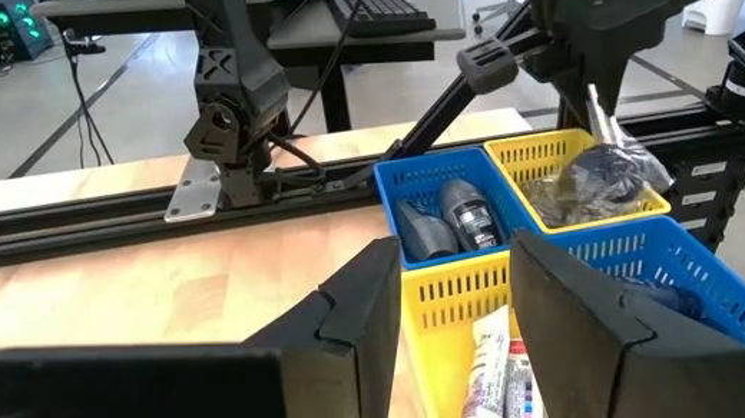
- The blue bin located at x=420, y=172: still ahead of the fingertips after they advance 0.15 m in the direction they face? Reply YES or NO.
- YES
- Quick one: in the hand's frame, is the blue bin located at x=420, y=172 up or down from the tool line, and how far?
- down by 0.111 m
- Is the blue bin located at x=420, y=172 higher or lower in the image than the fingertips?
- higher
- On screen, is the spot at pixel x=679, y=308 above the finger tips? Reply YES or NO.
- NO
